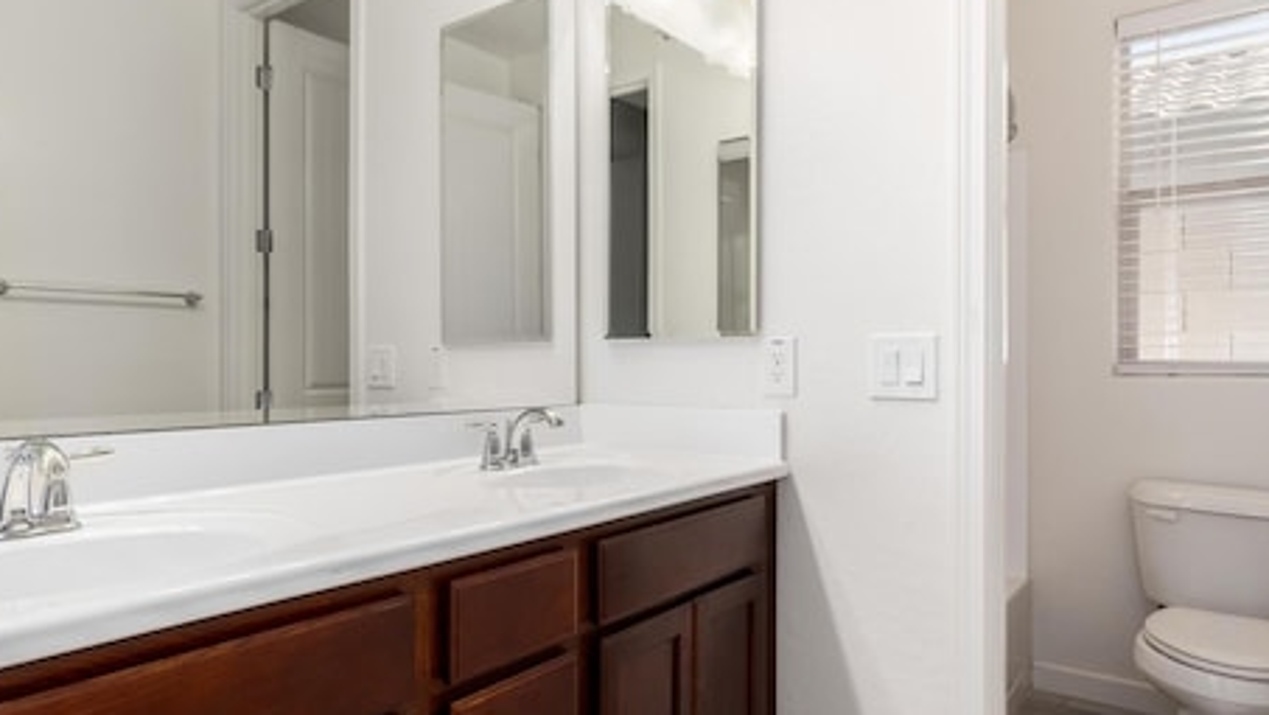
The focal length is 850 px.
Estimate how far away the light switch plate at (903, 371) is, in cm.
155.9
